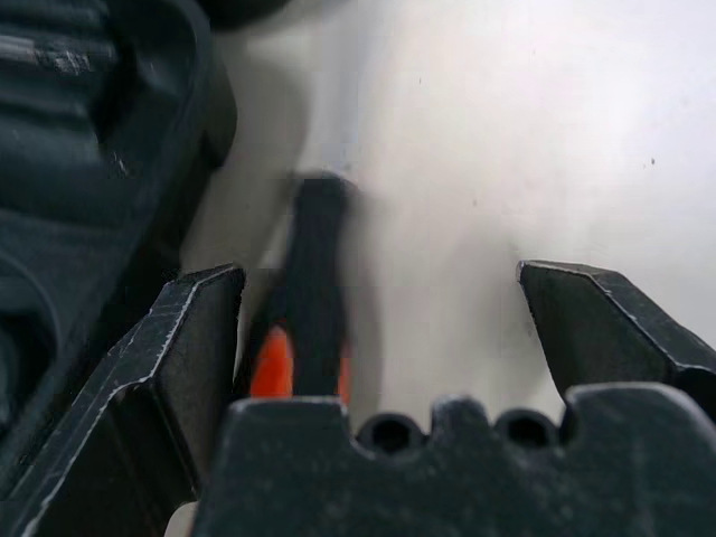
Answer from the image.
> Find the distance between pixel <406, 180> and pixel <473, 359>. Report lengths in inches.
1.9
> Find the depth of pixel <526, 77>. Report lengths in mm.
124
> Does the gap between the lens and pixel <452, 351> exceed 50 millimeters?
yes
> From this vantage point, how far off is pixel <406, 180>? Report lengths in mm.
116
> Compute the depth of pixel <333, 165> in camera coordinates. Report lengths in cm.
11.8
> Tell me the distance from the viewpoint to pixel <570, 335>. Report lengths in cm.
8.3
